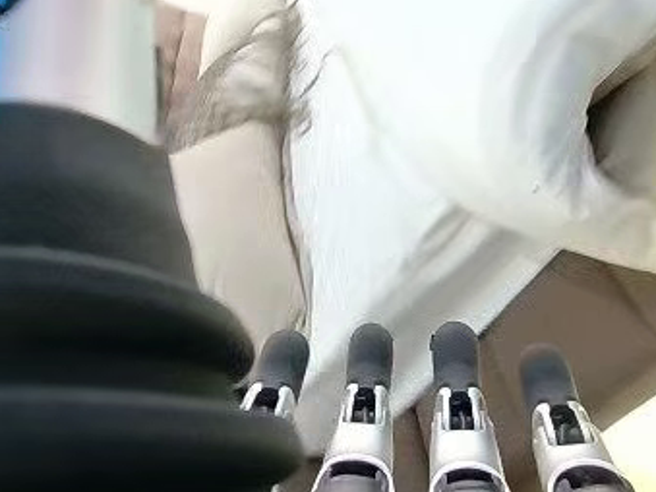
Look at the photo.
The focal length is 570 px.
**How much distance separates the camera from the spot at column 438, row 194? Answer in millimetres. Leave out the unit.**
669

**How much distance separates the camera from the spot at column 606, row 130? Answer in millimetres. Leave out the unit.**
438

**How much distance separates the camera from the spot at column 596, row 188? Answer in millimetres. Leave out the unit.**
441

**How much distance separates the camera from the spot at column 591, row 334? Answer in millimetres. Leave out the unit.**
618

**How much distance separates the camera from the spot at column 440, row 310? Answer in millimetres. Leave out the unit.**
764

